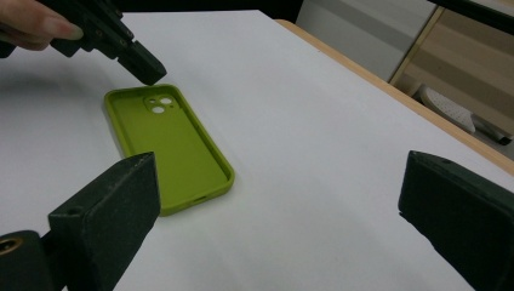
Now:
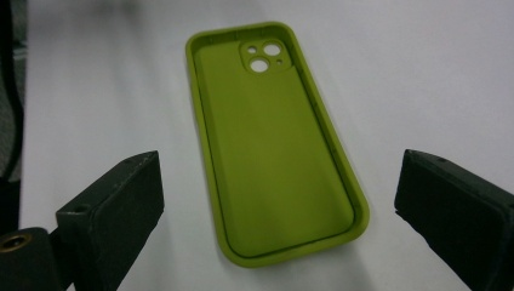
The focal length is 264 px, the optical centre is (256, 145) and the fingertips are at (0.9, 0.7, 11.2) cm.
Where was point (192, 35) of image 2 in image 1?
[108, 92]
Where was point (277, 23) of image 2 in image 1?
[167, 85]
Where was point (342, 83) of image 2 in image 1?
[213, 116]
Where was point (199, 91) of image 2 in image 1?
[120, 124]
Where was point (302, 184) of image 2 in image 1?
[194, 168]
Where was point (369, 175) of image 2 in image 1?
[234, 159]
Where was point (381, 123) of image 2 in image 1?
[238, 135]
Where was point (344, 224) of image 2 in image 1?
[222, 182]
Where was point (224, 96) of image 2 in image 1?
[136, 127]
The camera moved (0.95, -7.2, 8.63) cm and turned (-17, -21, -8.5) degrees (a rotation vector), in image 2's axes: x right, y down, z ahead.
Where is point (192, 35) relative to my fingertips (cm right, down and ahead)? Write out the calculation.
Match in image 1: (108, 92)
Lens distortion: small
Without the rotation = (108, 92) rotated by (17, 21, 8.5) degrees = (223, 0)
Shift in y = 0 - 35 = -35 px
Pixels from centre = 0 - 145 = -145 px
Depth = (focal length · move down - pixels from centre · move ahead) / shift = (264 · (-7.2) - (-145) · 8.63) / (-35) = (-1900.8 - (-1251.35)) / (-35) = -649.45 / (-35) = 18.6 cm
Right of the camera = (x - centre x) · depth / focal length = (192 - 256) · 18.6 / 264 = -4.5 cm
Down from the camera = (y - centre y) · depth / focal length = (35 - 145) · 18.6 / 264 = -7.8 cm
From the fingertips = (right, down, depth) - fingertips = (-4.5, -7.8, 18.6) - (0.9, 0.7, 11.2) = (-5.4, -8.5, 7.4) cm
Between the fingers? no
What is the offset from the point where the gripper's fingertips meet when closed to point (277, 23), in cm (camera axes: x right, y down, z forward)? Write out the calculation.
Match in image 1: (167, 85)
Lens distortion: small
Without the rotation = (167, 85) rotated by (17, 21, 8.5) degrees = (279, -8)
Shift in y = -8 - 23 = -31 px
Pixels from centre = -8 - 145 = -153 px
Depth = (focal length · move down - pixels from centre · move ahead) / shift = (264 · (-7.2) - (-153) · 8.63) / (-31) = (-1900.8 - (-1320.39)) / (-31) = -580.41 / (-31) = 18.7 cm
Right of the camera = (x - centre x) · depth / focal length = (277 - 256) · 18.7 / 264 = 1.5 cm
Down from the camera = (y - centre y) · depth / focal length = (23 - 145) · 18.7 / 264 = -8.6 cm
From the fingertips = (right, down, depth) - fingertips = (1.5, -8.6, 18.7) - (0.9, 0.7, 11.2) = (0.6, -9.3, 7.5) cm
Between the fingers? no
